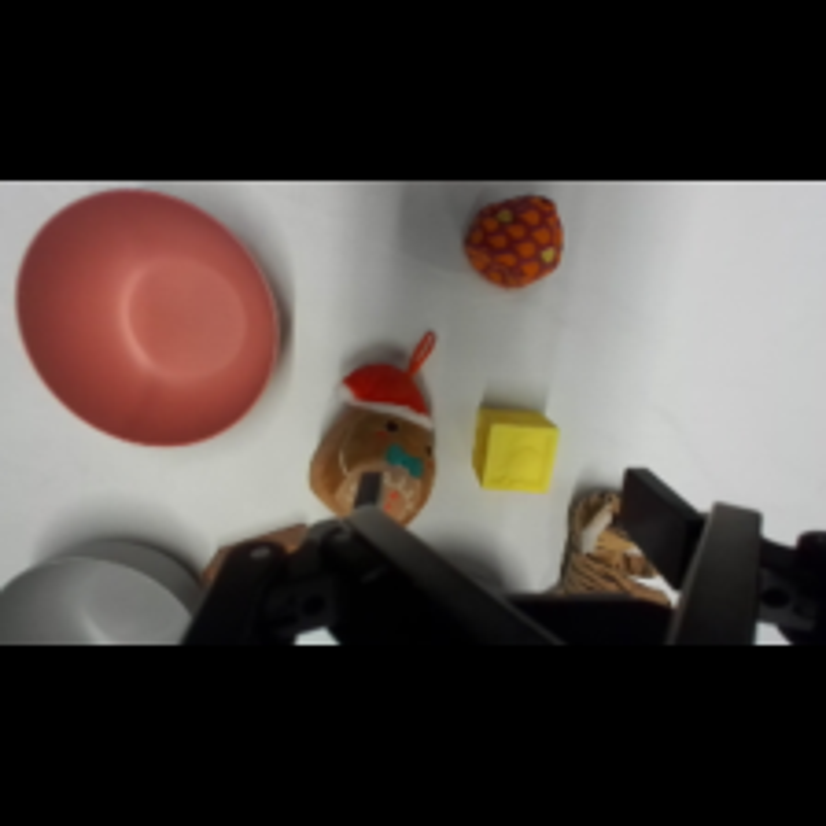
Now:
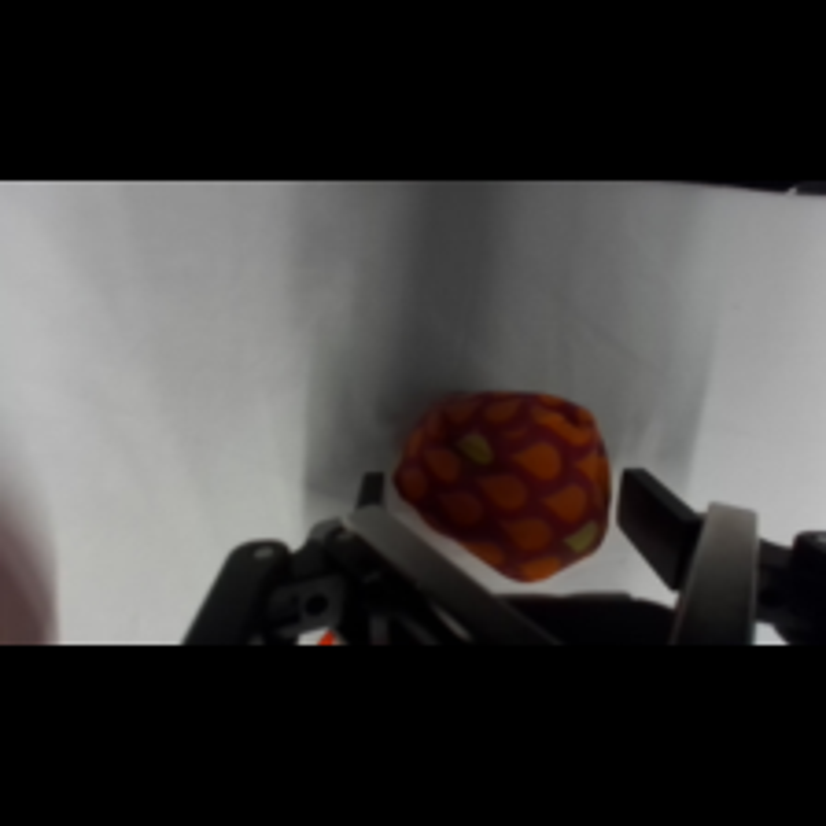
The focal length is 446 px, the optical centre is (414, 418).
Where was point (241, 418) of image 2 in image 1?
[385, 219]
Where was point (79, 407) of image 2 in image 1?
[309, 212]
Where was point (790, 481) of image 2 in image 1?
[651, 259]
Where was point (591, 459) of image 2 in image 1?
[547, 221]
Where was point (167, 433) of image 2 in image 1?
[350, 226]
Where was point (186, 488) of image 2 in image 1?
[357, 256]
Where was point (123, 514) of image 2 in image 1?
[327, 268]
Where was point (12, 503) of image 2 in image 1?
[276, 261]
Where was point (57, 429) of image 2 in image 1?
[298, 224]
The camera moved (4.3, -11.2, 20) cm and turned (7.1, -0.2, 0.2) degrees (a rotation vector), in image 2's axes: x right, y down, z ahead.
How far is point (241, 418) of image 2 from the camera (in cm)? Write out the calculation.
Match in image 1: (385, 219)
Lens distortion: small
With the camera's turn undone = (385, 219) rotated by (-7.1, 0.2, -0.2) degrees = (387, 282)
Disparity in x = 387 - 241 = 146 px
Pixels from centre = 387 - 414 = -27 px
Depth = (focal length * move right - pixels from centre * move ahead) / disparity = (446 * 4.3 - (-27) * 20) / 146 = (1917.8 - (-540)) / 146 = 2457.8 / 146 = 16.8 cm
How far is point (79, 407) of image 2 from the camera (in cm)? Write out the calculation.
Match in image 1: (309, 212)
Lens distortion: small
With the camera's turn undone = (309, 212) rotated by (-7.1, 0.2, -0.2) degrees = (315, 276)
Disparity in x = 315 - 79 = 236 px
Pixels from centre = 315 - 414 = -99 px
Depth = (focal length * move right - pixels from centre * move ahead) / disparity = (446 * 4.3 - (-99) * 20) / 236 = (1917.8 - (-1980)) / 236 = 3897.8 / 236 = 16.5 cm
